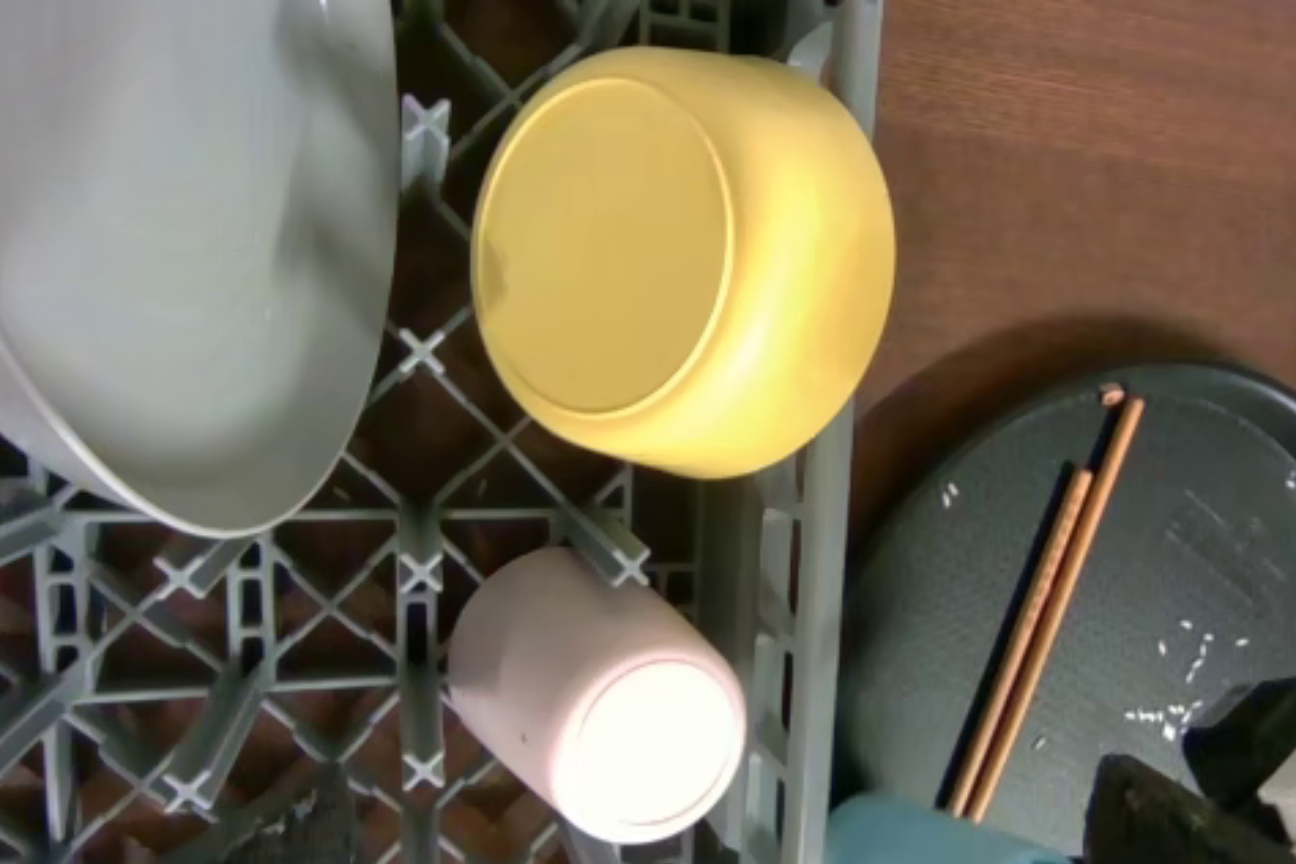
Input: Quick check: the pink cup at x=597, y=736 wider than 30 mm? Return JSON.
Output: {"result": true}
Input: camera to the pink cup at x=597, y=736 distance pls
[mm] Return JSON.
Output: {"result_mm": 223}
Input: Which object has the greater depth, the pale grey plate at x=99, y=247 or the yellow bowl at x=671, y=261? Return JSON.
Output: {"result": "yellow bowl"}
